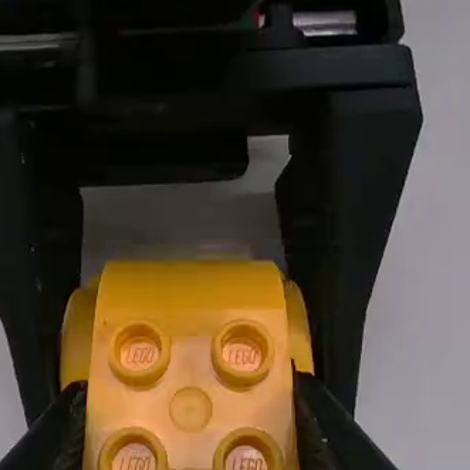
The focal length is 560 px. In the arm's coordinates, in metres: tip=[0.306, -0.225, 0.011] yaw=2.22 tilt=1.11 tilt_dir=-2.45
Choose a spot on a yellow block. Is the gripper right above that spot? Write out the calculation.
Yellow block: at (190, 438)
Going straight down, the gripper lands at: (191, 406)
Error right in the image: about 0.001 m
Error up in the image: about -0.009 m
Image right, in the arm's axes = (cos(yaw), sin(yaw)) = (cos(2.22), sin(2.22)) = (-0.605, 0.797)
Image up, in the arm's axes = (-sin(yaw), cos(yaw)) = (-0.797, -0.605)
Move = error right * image right + error up * image up = 0.001 * (-0.605, 0.797) + (-0.009) * (-0.797, -0.605) = (0.007, 0.006) m
Goal = tip + move = (0.306, -0.225) + (0.007, 0.006) = (0.313, -0.219) m
Length of the move = sqrt(0.007^2 + 0.006^2) = 0.009 m
Lined up (within 0.02 m)? 0.009 < 0.02, so yes
